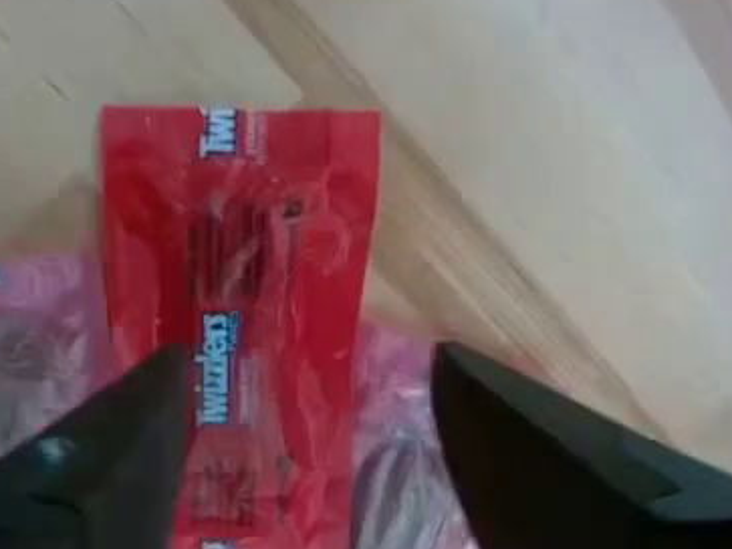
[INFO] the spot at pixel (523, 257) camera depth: 6 inches
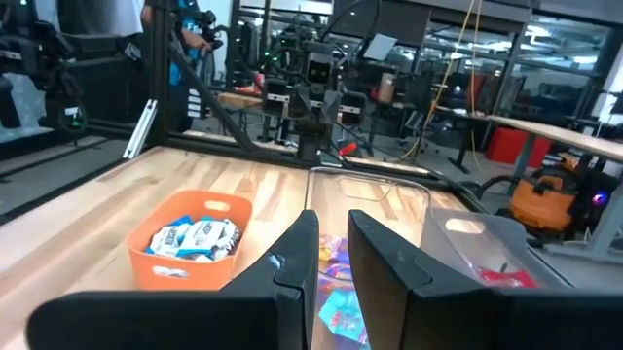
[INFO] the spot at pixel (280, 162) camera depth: 30 inches
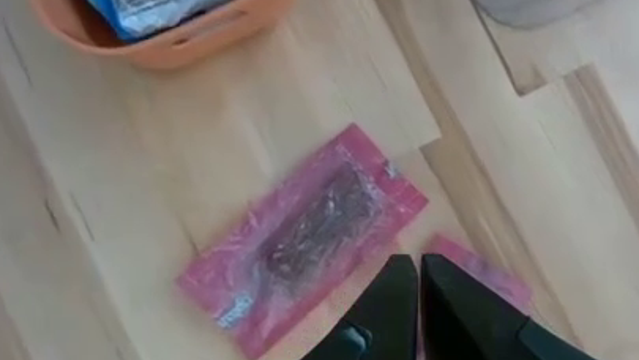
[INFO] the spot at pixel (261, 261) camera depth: 10 inches
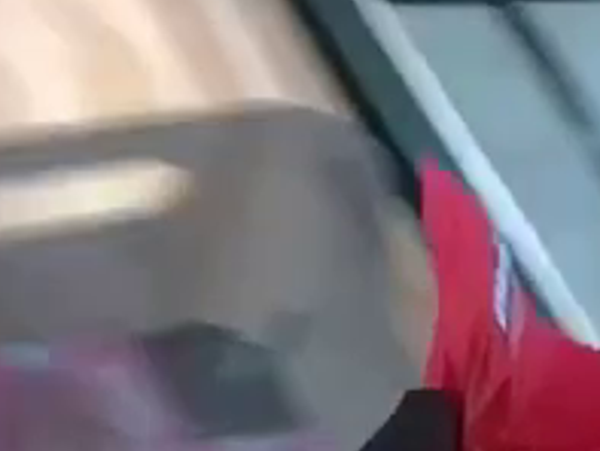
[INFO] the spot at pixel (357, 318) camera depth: 10 inches
